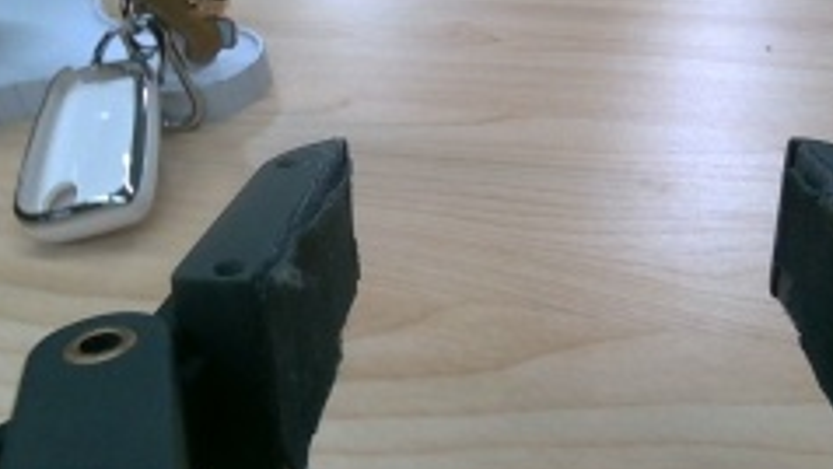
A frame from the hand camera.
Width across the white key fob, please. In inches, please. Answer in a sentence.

My estimate is 1.6 inches.

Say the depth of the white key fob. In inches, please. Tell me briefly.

Estimated at 9.0 inches.

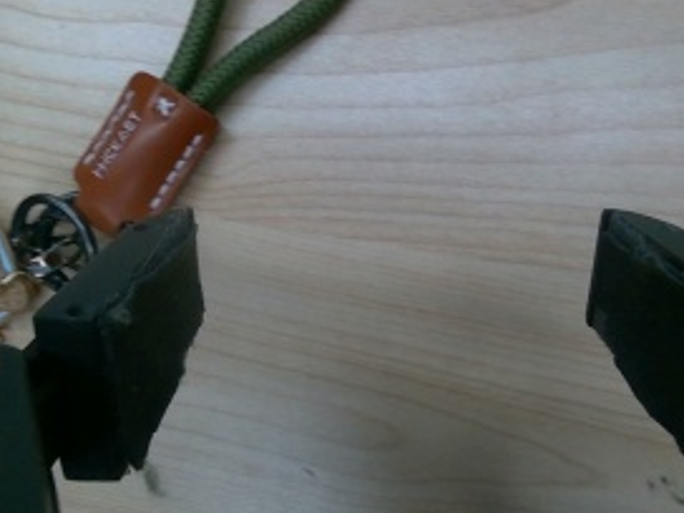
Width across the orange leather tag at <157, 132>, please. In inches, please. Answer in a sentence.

My estimate is 0.9 inches.

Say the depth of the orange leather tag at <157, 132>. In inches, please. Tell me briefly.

Estimated at 5.2 inches.

